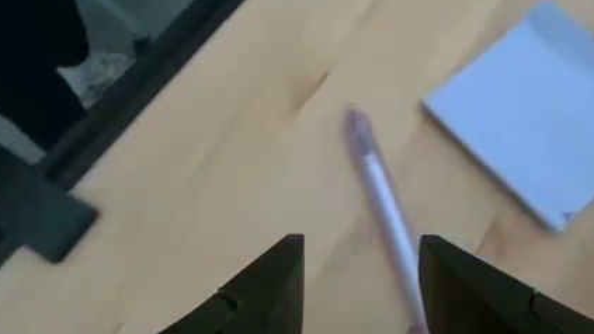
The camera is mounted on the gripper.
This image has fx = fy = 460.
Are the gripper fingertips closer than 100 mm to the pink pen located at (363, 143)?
Yes.
